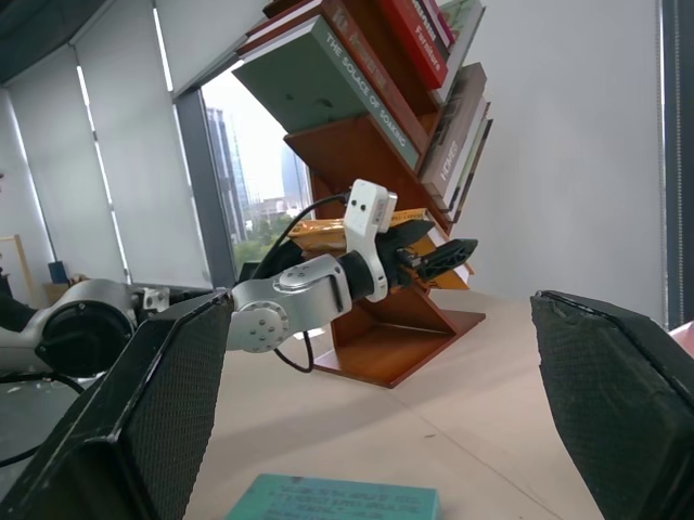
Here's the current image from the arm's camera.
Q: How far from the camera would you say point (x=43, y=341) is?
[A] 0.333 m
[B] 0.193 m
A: [A]
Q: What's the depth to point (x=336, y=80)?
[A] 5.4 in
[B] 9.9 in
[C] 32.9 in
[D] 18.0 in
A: [D]
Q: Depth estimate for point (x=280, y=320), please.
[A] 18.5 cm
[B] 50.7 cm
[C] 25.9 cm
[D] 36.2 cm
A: [D]
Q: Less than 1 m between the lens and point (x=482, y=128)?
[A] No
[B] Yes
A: [B]
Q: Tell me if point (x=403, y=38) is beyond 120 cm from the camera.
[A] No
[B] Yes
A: [A]
